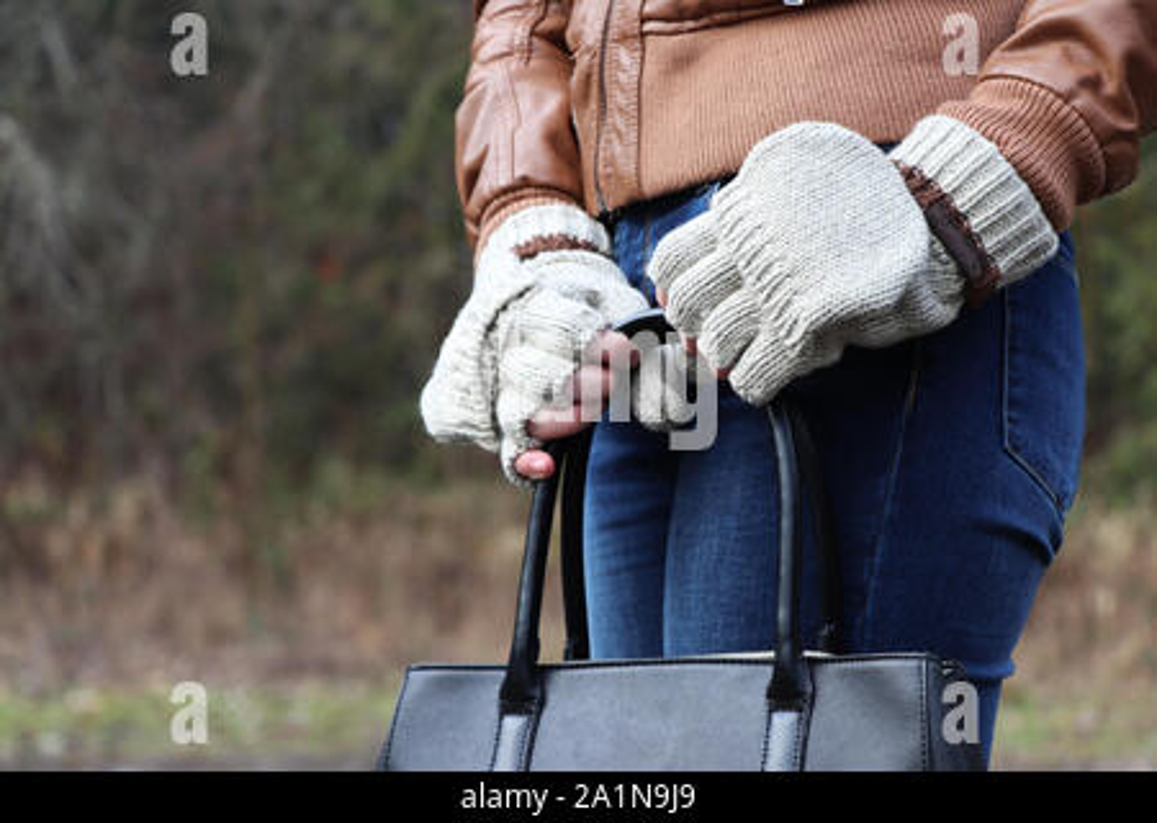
[INFO] real distance the cream knit fingerless glove at <844, 250> to the blue jeans at <893, 489>: 16 centimetres
[INFO] the black handbag width (real): 33 centimetres
[INFO] the blue jeans at <893, 489> range from camera: 135 centimetres
[INFO] length (the cream knit fingerless glove at <844, 250>): 22 centimetres
[INFO] breadth of the blue jeans at <893, 489>: 38 centimetres
[INFO] distance from camera to the cream knit fingerless glove at <844, 250>: 129 centimetres
